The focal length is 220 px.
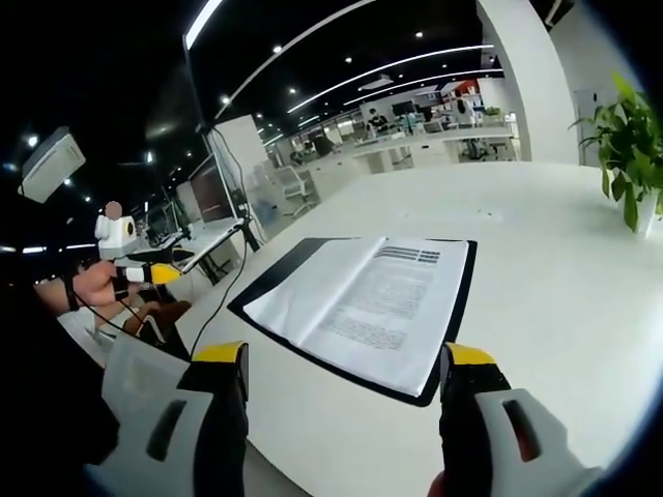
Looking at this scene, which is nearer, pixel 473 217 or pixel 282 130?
pixel 473 217

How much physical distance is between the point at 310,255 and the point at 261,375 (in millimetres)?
339

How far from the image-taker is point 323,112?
15.374ft

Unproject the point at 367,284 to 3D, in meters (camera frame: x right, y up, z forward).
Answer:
(0.047, -0.053, 0.370)

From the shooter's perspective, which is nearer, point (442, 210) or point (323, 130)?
point (442, 210)

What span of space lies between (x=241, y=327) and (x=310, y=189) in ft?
10.62

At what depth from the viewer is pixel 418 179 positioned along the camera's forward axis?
2.750ft

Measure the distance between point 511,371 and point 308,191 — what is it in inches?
137.46

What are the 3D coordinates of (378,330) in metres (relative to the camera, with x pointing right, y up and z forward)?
(0.051, -0.103, 0.274)

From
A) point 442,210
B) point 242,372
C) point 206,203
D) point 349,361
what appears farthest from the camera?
point 206,203

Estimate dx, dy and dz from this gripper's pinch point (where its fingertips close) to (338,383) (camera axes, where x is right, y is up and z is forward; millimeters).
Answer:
(-6, -98, 109)

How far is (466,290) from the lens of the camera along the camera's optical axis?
0.927 feet

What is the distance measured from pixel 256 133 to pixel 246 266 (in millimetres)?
4810

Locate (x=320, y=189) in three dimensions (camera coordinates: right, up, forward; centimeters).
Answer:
(-27.9, 91.9, 308.2)

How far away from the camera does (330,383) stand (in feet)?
0.78

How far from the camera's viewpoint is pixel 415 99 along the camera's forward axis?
12.786ft

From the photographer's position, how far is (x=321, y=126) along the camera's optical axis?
4808 mm

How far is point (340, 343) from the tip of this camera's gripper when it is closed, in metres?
0.17

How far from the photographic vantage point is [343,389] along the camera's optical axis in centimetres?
22.5

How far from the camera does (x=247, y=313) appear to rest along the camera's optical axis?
16.56 inches

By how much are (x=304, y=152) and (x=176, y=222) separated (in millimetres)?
3952

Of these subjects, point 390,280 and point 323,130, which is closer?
point 390,280

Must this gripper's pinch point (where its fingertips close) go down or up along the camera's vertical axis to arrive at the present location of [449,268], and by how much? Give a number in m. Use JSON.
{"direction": "up", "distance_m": 0.036}

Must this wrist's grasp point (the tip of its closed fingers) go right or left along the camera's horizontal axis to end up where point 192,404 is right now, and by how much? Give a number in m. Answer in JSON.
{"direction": "left", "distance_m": 0.052}

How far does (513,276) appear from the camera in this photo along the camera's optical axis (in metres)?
0.26

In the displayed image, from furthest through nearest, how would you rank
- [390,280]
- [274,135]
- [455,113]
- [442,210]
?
[274,135]
[455,113]
[442,210]
[390,280]

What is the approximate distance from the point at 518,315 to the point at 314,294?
340mm
